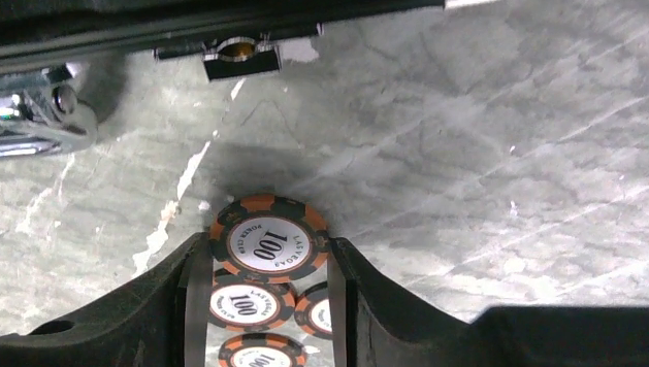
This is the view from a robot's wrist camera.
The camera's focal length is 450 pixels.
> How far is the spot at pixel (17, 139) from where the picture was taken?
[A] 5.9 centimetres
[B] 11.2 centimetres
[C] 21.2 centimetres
B
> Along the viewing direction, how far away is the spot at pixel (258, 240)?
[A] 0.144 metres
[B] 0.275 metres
A
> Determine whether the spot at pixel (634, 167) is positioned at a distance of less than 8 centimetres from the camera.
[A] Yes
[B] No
B
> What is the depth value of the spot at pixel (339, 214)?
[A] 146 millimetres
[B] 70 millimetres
A
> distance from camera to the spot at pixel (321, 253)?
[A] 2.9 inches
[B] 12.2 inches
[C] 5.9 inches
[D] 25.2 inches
C
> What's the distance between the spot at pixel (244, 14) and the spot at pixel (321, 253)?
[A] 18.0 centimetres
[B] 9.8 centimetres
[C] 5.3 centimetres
B
